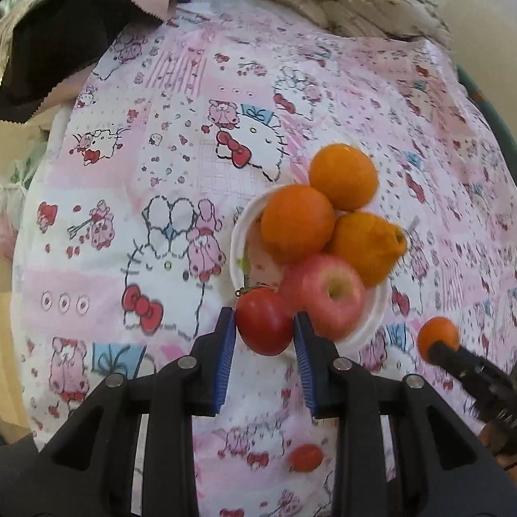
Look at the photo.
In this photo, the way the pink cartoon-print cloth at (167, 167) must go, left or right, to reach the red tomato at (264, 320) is right.
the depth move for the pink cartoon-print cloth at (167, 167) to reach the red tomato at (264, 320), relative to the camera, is closer
